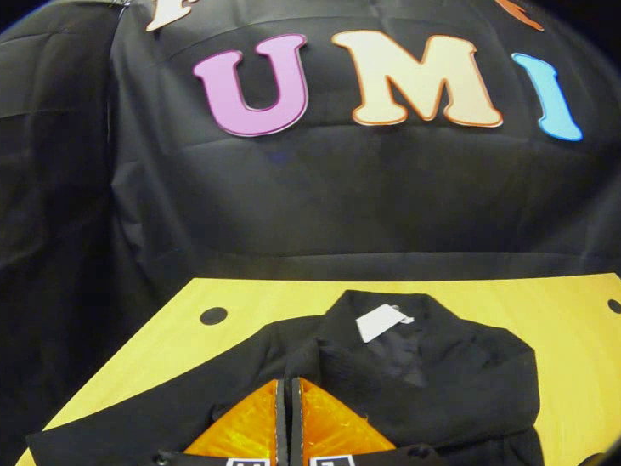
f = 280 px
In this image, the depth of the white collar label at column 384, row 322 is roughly 40.5 cm.
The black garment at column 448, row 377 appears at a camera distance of 26.7 cm.
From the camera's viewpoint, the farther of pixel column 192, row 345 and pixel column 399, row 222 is pixel column 399, row 222.
